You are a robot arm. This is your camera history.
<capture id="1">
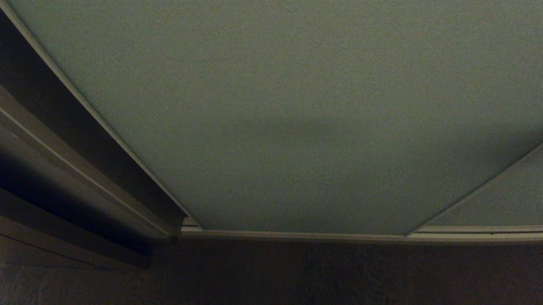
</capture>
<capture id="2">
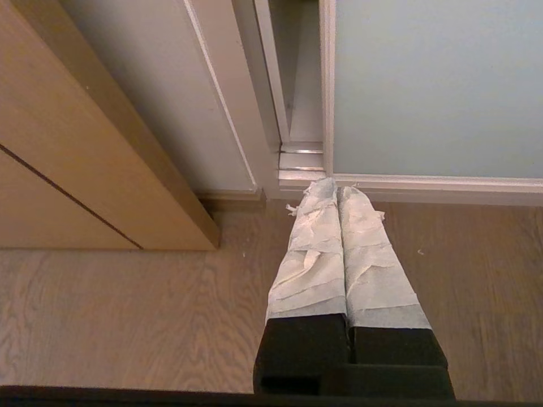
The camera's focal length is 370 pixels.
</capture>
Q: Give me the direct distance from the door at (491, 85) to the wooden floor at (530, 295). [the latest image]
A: 42.5 cm
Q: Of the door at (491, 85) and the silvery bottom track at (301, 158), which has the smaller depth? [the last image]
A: the door
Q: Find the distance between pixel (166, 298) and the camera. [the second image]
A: 74.9 cm
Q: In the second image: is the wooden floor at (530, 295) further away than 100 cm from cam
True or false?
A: false
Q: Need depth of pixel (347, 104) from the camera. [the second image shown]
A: 54.4 cm
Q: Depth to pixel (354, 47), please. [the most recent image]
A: 45.1 cm
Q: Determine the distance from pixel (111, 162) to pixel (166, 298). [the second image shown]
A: 37.3 cm
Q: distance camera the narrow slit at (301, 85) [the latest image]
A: 84.2 cm
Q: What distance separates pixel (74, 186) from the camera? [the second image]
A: 53.5 cm
